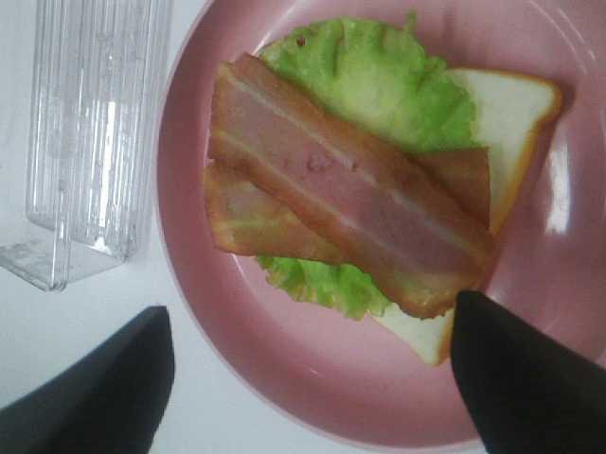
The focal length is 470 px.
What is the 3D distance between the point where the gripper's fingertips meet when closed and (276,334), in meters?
0.111

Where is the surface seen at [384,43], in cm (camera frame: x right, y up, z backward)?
(2.9, 6.0, -17.2)

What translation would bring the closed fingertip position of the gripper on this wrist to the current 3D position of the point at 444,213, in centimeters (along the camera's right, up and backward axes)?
(4.6, 3.0, -3.4)

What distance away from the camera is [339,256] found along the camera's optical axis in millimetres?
184

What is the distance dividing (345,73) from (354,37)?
0.52 inches

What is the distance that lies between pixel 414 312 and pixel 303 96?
0.093 metres

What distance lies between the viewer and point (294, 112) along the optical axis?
0.191 m

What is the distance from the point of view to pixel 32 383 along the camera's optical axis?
0.373 m

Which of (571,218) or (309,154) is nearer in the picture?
(571,218)

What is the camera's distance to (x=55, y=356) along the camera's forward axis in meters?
0.353

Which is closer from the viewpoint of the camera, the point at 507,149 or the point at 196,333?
the point at 507,149

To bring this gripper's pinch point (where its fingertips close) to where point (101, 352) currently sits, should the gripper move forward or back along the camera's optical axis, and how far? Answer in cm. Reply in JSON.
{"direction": "back", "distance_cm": 2.8}

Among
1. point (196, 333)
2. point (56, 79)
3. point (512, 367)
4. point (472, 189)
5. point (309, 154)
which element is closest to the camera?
point (512, 367)

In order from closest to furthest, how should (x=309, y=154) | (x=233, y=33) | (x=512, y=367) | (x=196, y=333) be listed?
1. (x=512, y=367)
2. (x=309, y=154)
3. (x=233, y=33)
4. (x=196, y=333)

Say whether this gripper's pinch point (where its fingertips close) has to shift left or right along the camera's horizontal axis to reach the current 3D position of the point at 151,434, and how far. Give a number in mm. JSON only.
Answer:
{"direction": "left", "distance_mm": 34}

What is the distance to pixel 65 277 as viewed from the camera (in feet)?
0.855

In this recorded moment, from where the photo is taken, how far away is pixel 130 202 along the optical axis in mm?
295

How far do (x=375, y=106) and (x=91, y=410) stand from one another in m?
0.136

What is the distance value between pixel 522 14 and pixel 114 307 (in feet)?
0.919

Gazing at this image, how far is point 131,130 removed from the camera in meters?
0.291

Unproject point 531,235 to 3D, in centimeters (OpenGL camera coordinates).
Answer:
(8.2, -0.9, -17.0)

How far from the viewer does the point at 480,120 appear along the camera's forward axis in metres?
0.160

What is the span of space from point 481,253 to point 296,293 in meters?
0.083

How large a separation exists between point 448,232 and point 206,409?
0.621ft

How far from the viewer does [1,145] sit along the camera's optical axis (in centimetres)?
34.3

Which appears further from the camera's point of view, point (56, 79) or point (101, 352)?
point (56, 79)

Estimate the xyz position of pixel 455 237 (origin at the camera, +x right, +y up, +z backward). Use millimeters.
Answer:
(48, -9, -150)
